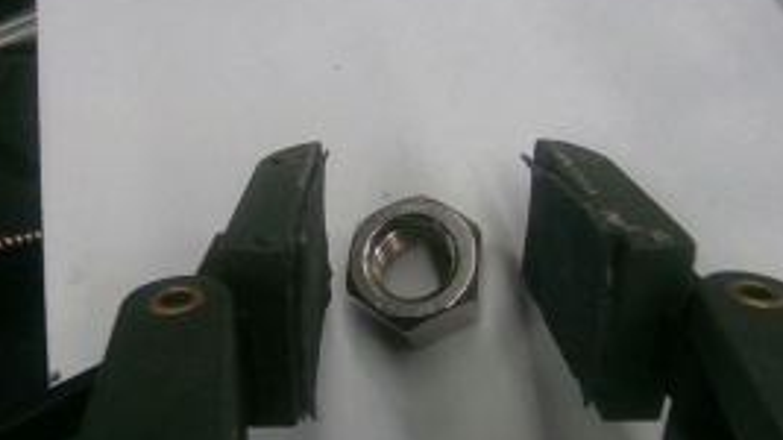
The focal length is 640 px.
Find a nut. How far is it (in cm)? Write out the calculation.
Pixel: (417, 221)
Edges: (350, 271), (479, 271)
Span in pixels = 479 − 350 = 129 px
Physical span ≈ 2.0 cm
Depth = focal length × physical span / span in pixels = 640 × 2.0 / 129 = 9.9 cm
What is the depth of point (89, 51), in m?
0.155
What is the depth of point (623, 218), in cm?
7.3
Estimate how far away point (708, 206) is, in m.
0.107
